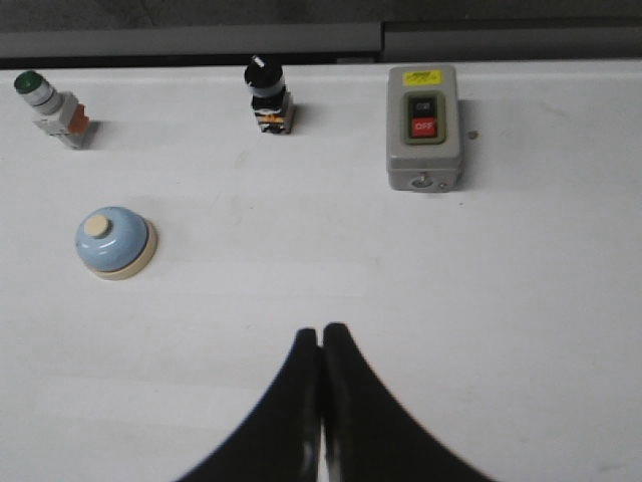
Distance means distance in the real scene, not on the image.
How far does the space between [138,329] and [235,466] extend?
368 millimetres

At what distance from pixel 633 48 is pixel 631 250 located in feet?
0.695

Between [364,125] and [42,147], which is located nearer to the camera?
[364,125]

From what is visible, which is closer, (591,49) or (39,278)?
(39,278)

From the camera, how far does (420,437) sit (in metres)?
0.070

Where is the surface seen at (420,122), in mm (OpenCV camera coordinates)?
(83, -87, 400)

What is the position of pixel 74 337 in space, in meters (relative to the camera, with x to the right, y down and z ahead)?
(-0.198, 0.088, 0.405)

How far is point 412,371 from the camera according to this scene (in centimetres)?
36.0

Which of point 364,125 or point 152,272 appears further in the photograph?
point 364,125

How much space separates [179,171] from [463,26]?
301 mm

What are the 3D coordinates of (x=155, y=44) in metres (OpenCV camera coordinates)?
(-0.173, -0.196, 0.530)

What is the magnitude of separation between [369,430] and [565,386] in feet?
1.067

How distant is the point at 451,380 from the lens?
354 mm

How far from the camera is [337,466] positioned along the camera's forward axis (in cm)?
7.3

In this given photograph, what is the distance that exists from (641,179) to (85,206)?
488 millimetres

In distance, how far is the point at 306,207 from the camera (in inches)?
17.26

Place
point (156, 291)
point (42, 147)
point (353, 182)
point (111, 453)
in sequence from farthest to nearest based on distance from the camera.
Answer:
point (42, 147), point (353, 182), point (156, 291), point (111, 453)

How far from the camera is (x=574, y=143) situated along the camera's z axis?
0.434 metres

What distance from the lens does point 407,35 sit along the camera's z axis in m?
0.485

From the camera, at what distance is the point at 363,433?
0.233 feet

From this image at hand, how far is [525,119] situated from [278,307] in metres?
0.279

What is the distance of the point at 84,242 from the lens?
40.5 centimetres

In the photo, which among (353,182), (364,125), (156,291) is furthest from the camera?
(364,125)
